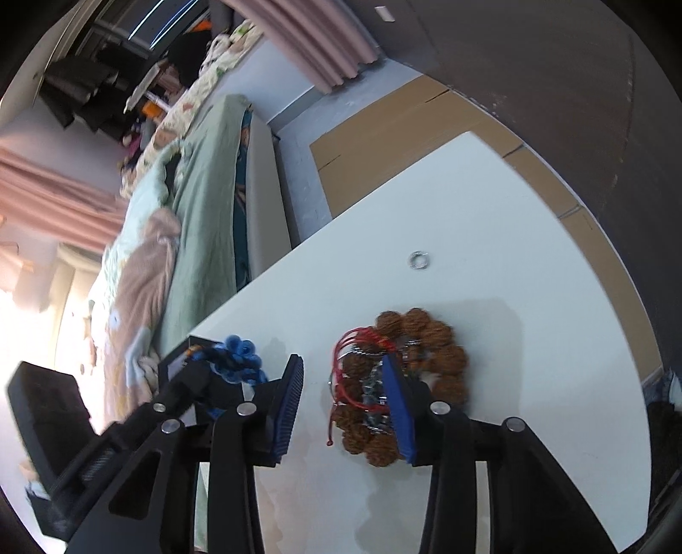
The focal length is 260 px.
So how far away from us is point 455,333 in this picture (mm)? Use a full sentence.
From the lens, point 455,333 is about 153 millimetres away.
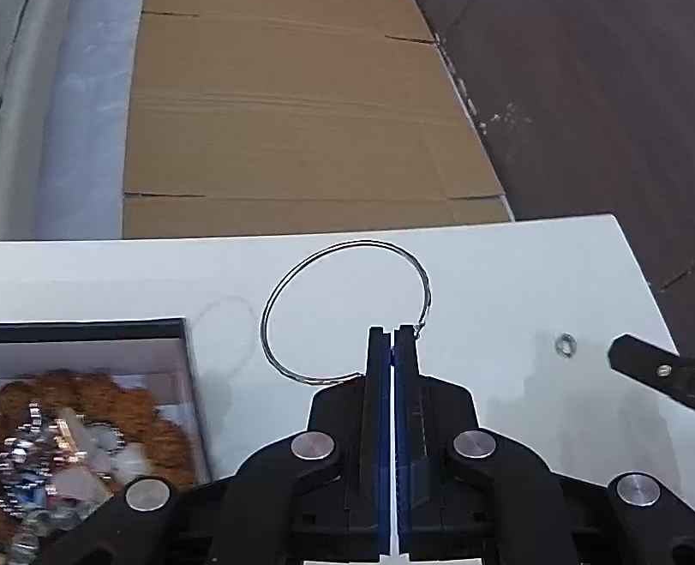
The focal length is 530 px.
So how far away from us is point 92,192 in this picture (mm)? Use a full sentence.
From the lens, point 92,192 is about 721 millimetres away.
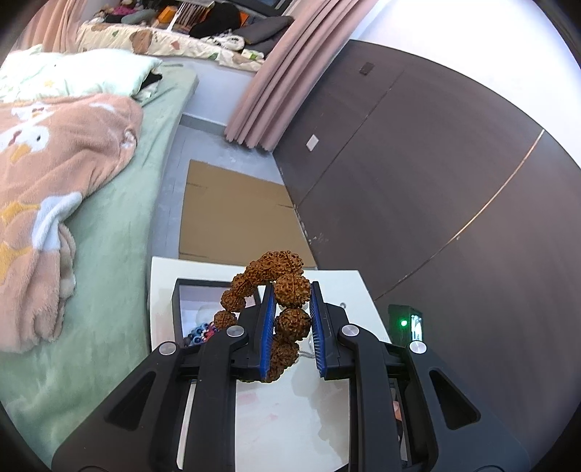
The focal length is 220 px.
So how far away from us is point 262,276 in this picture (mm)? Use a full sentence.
From the lens, point 262,276 is about 135 millimetres away.
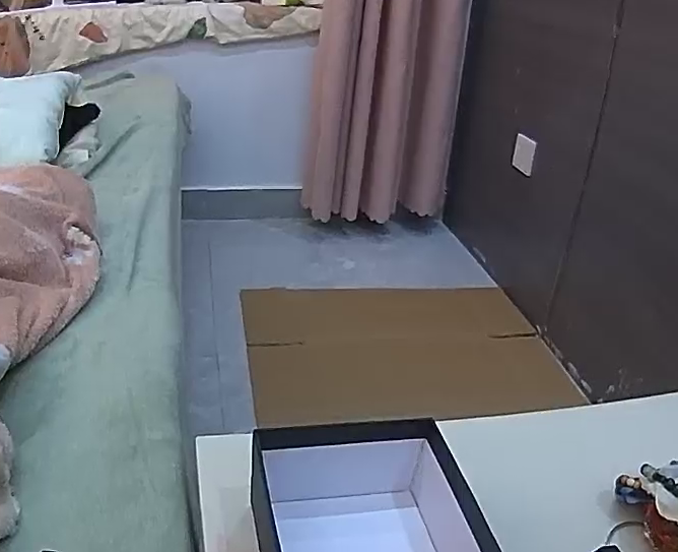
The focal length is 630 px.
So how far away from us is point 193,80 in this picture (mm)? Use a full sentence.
From the lens, point 193,80 is about 1711 millimetres away.
